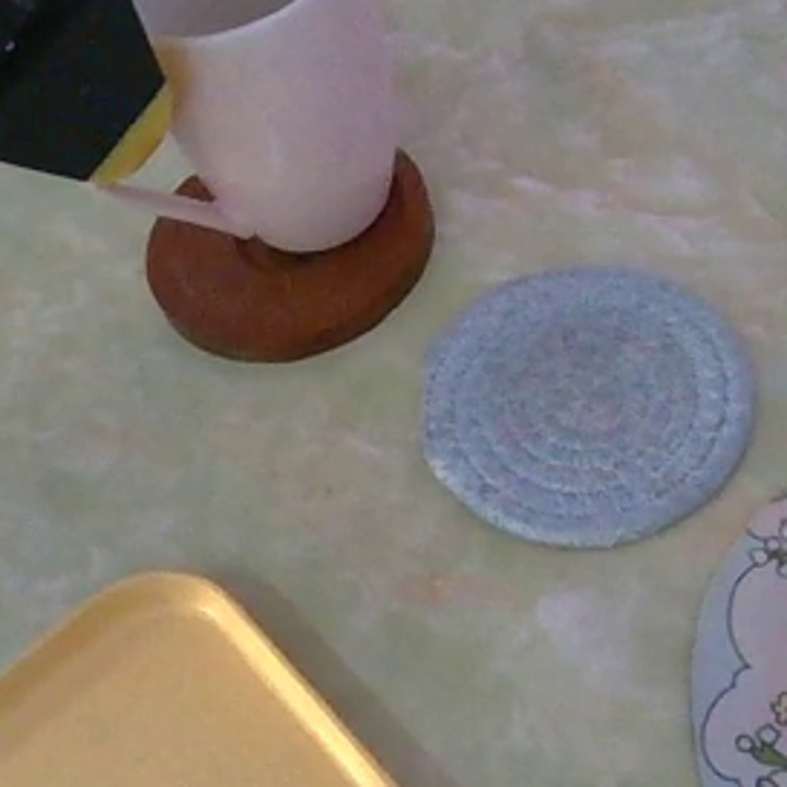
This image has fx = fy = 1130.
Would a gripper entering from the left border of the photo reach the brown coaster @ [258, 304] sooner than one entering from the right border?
yes
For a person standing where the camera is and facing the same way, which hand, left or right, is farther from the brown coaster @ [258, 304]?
right
